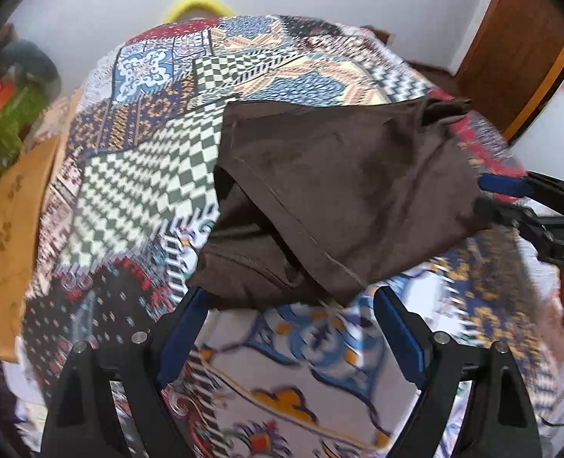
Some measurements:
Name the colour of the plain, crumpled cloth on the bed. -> dark brown
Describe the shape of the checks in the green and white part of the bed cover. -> The checks are small squares.
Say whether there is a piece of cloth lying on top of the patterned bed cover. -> Yes, a piece of cloth is lying on the bed cover.
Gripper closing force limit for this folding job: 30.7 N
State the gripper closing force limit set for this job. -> The gripper closing force limit is 30.7 N.
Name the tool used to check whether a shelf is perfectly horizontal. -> a spirit level
From where this photo was taken, how far away is the patchwork bedspread at pixel <145, 172> in inches? -> 10.1 inches
The patchwork bedspread at pixel <145, 172> is how far from point <294, 44> in inches? -> 14.6 inches
